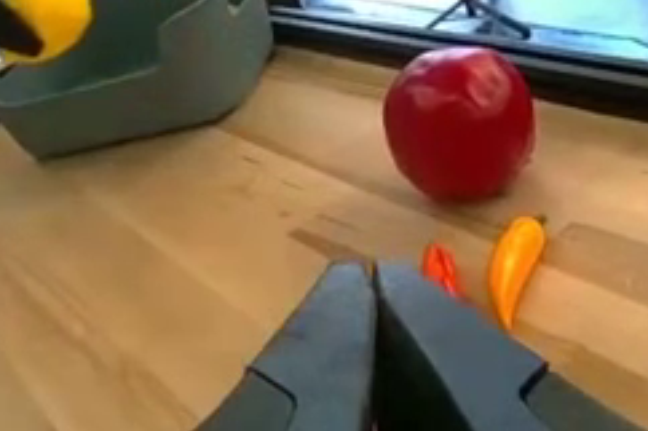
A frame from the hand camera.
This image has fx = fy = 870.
<question>If one sentence says the red fruit at [459, 105] is not left of centre and another says the red fruit at [459, 105] is not right of centre, which sentence is wrong, the first or the second?</question>
<answer>the second</answer>
<question>Pushing the red fruit at [459, 105] rightward: does that bring it nearer the image centre?</question>
<answer>no</answer>
